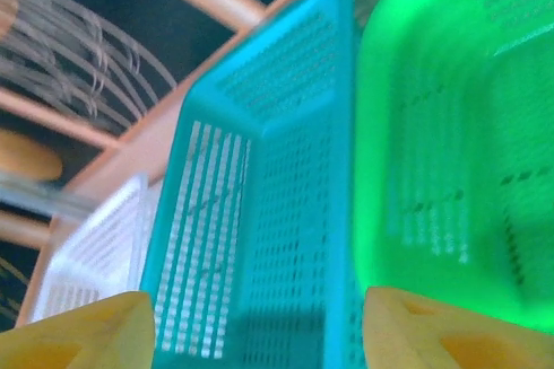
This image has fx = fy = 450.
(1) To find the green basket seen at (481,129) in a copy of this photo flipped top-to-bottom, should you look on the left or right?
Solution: right
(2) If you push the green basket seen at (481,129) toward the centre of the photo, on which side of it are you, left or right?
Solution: right
